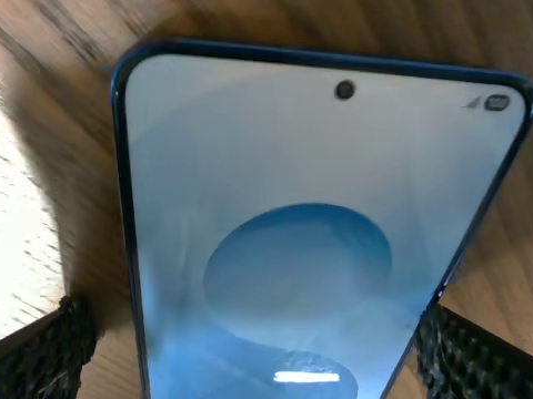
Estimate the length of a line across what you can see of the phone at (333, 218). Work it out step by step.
Real size ≈ 8.4 cm
Edges: (123, 218), (480, 218)
Size in pixels = 480 − 123 = 357 px
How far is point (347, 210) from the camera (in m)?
0.081
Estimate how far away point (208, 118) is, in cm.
6.8
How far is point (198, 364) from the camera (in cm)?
10.4
